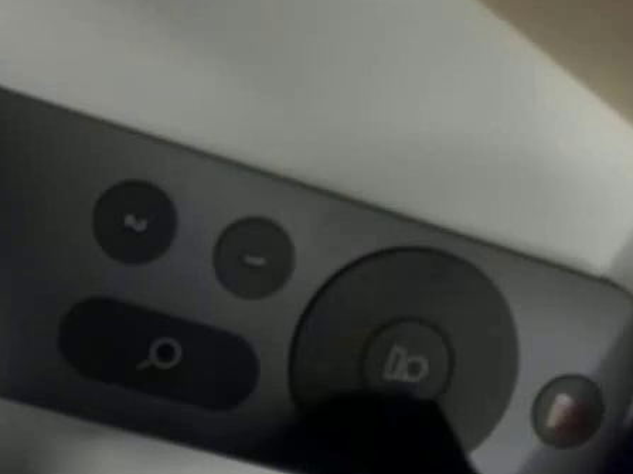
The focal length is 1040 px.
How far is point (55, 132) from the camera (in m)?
0.161
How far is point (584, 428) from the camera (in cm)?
18.1
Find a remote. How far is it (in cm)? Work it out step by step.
Location: (193, 278)
Endpoints: (174, 442), (248, 165)
Size in pixels = √((248 − 174)² + (442 − 165)²) = 287 px
Physical size ≈ 4.7 cm
Distance from the camera = focal length × physical size ÷ size in pixels = 1040 × 4.7 ÷ 287 = 17.0 cm
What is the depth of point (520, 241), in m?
0.179
